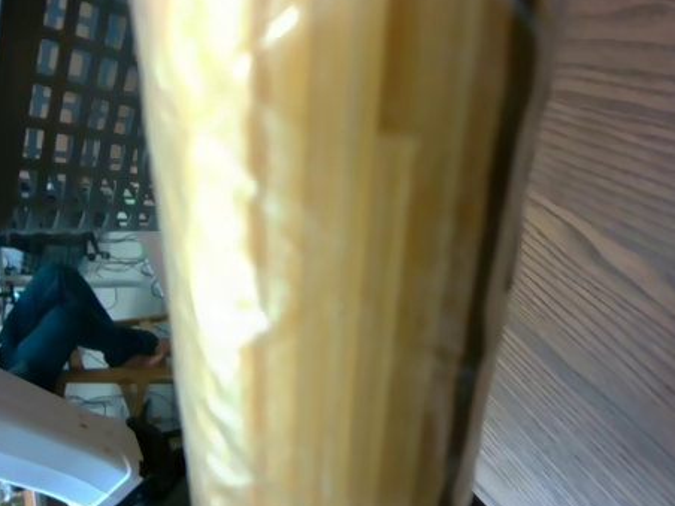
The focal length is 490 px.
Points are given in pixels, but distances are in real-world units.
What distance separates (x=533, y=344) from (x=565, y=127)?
0.450 ft

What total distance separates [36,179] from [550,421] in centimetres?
45.6

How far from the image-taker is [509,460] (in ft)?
1.028

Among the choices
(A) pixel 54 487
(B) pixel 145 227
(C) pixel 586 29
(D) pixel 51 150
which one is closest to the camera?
(C) pixel 586 29

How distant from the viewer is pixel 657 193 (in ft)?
0.868

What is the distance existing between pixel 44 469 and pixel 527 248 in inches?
14.81

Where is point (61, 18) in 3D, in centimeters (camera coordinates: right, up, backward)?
(-22.6, 19.2, -38.9)

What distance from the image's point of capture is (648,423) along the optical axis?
25.8 centimetres

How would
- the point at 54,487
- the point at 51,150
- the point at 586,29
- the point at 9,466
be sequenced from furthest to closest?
the point at 51,150 → the point at 54,487 → the point at 9,466 → the point at 586,29

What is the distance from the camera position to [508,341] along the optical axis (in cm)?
32.1

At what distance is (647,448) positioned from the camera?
0.258 metres

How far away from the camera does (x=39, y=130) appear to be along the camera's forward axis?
16.27 inches

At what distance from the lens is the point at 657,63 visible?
0.270 metres

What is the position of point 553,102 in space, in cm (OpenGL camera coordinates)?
(13.8, 9.6, -31.2)

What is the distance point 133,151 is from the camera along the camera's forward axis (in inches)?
18.96

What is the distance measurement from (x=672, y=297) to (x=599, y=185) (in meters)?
0.074

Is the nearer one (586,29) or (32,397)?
(586,29)

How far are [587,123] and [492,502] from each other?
0.249 meters

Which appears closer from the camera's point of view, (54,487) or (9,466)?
(9,466)

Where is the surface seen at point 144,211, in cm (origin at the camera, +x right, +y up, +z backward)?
(-21.0, 4.5, -51.8)

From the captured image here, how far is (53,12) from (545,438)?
480mm

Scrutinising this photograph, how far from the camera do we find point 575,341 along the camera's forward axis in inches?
11.41

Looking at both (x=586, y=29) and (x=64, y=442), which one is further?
(x=64, y=442)
